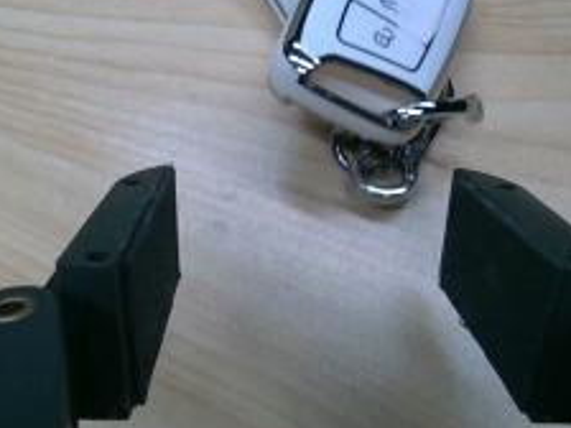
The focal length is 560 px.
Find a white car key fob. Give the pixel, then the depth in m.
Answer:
(373, 11), 0.122 m

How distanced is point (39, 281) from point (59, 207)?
20 millimetres

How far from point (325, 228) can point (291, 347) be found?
29 millimetres

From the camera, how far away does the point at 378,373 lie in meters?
0.12

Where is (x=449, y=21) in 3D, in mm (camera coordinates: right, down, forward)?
(39, -46, 132)

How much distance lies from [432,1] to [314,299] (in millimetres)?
76

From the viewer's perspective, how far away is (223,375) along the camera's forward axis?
118mm

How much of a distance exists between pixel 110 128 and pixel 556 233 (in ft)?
0.37

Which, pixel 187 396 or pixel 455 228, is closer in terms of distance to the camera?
pixel 455 228

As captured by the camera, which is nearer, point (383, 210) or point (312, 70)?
point (312, 70)

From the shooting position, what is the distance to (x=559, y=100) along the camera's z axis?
0.14 meters

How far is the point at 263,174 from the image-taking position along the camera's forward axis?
0.14 m

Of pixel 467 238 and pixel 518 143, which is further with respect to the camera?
pixel 518 143

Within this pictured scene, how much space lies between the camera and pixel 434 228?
13.1 centimetres

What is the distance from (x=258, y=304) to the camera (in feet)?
0.41

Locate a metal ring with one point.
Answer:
(381,159)

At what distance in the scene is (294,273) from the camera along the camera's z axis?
0.418ft

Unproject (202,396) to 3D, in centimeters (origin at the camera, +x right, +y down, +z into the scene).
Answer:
(-1.7, 3.8, 11.6)

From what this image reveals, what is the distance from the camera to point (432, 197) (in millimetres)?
134
